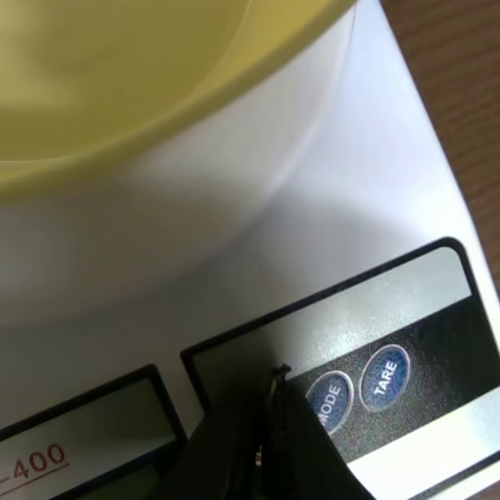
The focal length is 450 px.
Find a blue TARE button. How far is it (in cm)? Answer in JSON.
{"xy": [386, 372], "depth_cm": 10.1}
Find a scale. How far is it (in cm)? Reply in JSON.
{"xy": [346, 292], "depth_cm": 9.9}
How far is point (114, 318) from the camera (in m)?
0.090
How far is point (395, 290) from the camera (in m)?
0.101
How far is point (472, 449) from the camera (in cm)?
10.6
